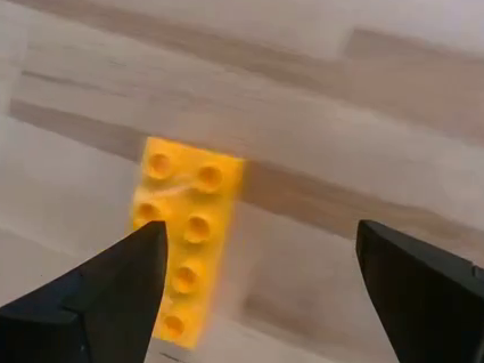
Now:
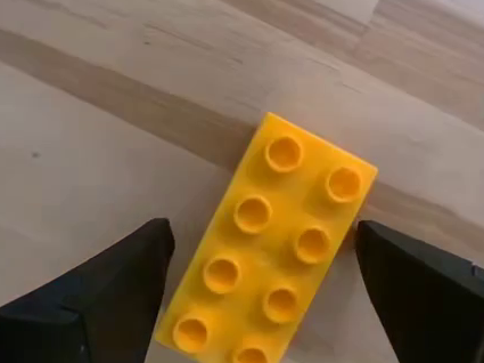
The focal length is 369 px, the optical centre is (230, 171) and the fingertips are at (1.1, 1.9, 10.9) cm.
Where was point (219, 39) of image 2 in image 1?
[215, 93]
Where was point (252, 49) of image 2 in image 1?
[245, 97]
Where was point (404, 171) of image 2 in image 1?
[386, 182]
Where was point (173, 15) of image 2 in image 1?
[177, 79]
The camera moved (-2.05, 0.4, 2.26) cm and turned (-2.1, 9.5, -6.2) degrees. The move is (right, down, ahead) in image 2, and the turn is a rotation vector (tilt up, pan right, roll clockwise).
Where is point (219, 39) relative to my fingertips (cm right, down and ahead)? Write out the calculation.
Match in image 1: (215, 93)
Lens distortion: small
Without the rotation = (215, 93) rotated by (2.1, -9.5, 6.2) degrees = (162, 73)
Parallax in x = 162 - 219 = -57 px
Pixels from centre = 162 - 230 = -68 px
Depth = (focal length · move right - pixels from centre · move ahead) / parallax = (369 · (-2.05) - (-68) · 2.26) / (-57) = (-756.45 - (-153.68)) / (-57) = -602.77 / (-57) = 10.6 cm
Right of the camera = (x - centre x) · depth / focal length = (219 - 230) · 10.6 / 369 = -0.3 cm
Down from the camera = (y - centre y) · depth / focal length = (39 - 171) · 10.6 / 369 = -3.8 cm
From the fingertips = (right, down, depth) - fingertips = (-0.3, -3.8, 10.6) - (1.1, 1.9, 10.9) = (-1.4, -5.7, -0.3) cm
Would closing now pinch that exact spot? no
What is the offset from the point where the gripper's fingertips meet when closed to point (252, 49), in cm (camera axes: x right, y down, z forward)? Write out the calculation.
Match in image 1: (245, 97)
Lens distortion: small
Without the rotation = (245, 97) rotated by (2.1, -9.5, 6.2) degrees = (192, 81)
Parallax in x = 192 - 252 = -60 px
Pixels from centre = 192 - 230 = -38 px
Depth = (focal length · move right - pixels from centre · move ahead) / parallax = (369 · (-2.05) - (-38) · 2.26) / (-60) = (-756.45 - (-85.88)) / (-60) = -670.57 / (-60) = 11.2 cm
Right of the camera = (x - centre x) · depth / focal length = (252 - 230) · 11.2 / 369 = 0.7 cm
Down from the camera = (y - centre y) · depth / focal length = (49 - 171) · 11.2 / 369 = -3.7 cm
From the fingertips = (right, down, depth) - fingertips = (0.7, -3.7, 11.2) - (1.1, 1.9, 10.9) = (-0.4, -5.6, 0.3) cm
Would closing now pinch that exact spot? no
